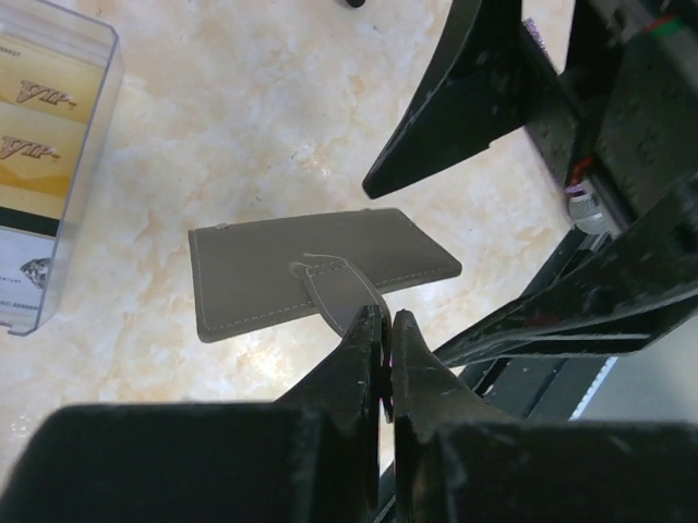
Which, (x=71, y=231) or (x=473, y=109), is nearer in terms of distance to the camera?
(x=473, y=109)

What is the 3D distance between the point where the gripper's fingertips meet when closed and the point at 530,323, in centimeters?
4.5

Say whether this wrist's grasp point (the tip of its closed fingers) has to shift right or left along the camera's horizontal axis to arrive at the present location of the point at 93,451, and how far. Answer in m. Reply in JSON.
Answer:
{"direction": "left", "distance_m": 0.029}

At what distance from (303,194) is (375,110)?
106 mm

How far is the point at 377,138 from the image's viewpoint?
1.437 ft

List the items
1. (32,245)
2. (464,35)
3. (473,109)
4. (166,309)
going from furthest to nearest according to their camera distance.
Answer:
(166,309)
(32,245)
(473,109)
(464,35)

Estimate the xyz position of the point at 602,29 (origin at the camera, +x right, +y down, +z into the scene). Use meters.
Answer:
(0.084, -0.077, 0.148)

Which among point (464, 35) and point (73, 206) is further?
point (73, 206)

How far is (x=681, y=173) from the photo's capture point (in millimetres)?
110

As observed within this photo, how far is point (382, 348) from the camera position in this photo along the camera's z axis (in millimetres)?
112

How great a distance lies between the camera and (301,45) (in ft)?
1.343

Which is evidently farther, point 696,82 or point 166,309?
point 166,309

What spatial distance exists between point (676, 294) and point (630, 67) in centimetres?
5.9

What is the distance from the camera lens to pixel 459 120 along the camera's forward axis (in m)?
0.195

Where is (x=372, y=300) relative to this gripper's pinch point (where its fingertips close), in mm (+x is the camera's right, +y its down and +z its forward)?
(-4, -6, 16)

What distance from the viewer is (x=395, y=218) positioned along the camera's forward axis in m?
0.232

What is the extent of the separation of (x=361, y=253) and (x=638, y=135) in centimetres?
11.3

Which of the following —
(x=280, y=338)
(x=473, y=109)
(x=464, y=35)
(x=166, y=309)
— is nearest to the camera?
(x=464, y=35)

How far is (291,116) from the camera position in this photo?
40.9 cm

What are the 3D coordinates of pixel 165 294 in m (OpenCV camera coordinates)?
(-0.143, 0.026, 0.379)

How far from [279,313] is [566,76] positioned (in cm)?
13.2

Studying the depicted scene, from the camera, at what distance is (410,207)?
452mm

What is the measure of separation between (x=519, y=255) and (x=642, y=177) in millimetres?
389

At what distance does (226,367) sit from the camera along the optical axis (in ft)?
1.302

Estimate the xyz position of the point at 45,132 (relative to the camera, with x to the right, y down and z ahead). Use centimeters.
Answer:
(-20.8, -8.9, 33.8)

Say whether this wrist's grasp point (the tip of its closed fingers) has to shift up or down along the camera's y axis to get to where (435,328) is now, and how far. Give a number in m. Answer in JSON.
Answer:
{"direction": "down", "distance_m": 0.048}

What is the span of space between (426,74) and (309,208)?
0.243 m
